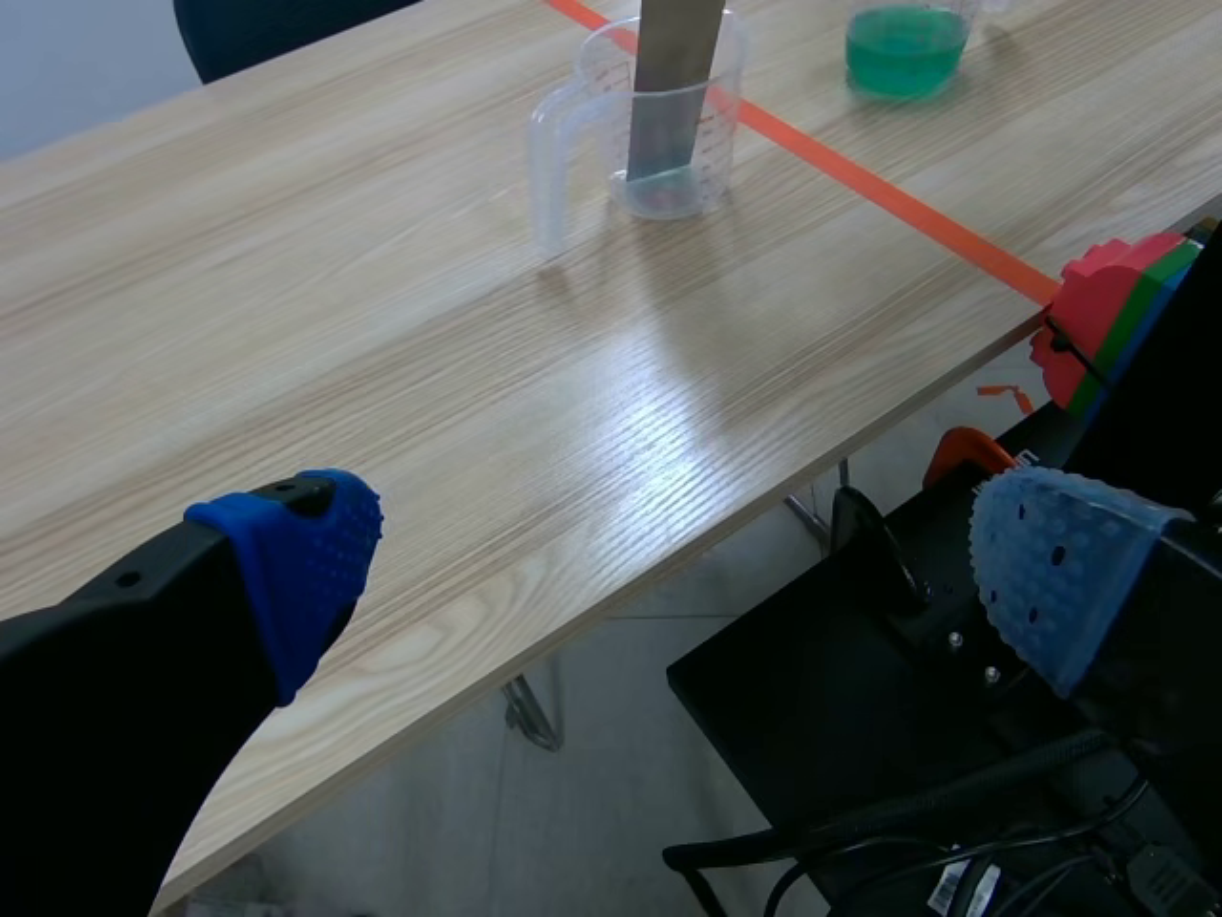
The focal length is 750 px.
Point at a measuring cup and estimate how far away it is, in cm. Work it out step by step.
Pixel: (673, 182)
Endpoints: (530, 142), (736, 125)
Size in the image = √((736 - 530)² + (142 - 125)²) = 207 px
Real size ≈ 11.3 cm
Depth = focal length × real size / size in the image = 750 × 11.3 / 207 = 40.9 cm
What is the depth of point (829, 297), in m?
0.396
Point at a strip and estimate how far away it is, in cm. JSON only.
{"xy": [1003, 266], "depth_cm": 39.6}
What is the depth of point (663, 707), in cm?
100.3
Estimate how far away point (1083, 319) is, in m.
0.354
